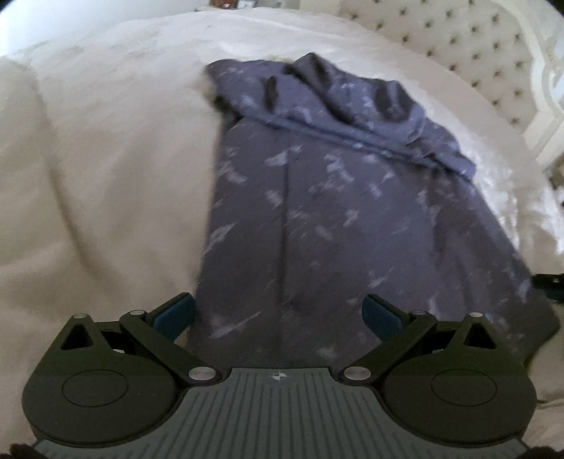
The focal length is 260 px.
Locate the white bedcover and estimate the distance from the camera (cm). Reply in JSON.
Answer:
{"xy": [105, 159], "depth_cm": 18.3}

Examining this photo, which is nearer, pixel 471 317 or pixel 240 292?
pixel 471 317

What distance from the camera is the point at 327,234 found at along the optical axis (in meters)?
0.20

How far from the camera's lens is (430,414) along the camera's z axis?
41 mm

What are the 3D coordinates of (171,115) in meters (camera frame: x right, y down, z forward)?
(-0.114, -0.126, 0.236)

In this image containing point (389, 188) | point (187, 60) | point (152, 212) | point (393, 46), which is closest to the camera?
point (152, 212)

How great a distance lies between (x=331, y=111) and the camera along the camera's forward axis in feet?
1.16

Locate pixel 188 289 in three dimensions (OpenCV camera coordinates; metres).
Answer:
(-0.058, 0.034, 0.157)

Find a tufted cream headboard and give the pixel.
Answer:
[476,53]

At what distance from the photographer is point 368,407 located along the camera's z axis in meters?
0.05

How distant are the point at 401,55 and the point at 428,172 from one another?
3.089 ft

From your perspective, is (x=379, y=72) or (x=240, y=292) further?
(x=379, y=72)

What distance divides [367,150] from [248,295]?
0.825 ft

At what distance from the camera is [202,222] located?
18.6 cm

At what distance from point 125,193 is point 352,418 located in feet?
0.66

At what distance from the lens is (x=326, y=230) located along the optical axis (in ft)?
0.65

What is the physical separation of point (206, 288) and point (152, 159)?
0.13 metres

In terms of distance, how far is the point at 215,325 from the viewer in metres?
0.14

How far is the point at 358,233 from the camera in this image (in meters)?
0.21
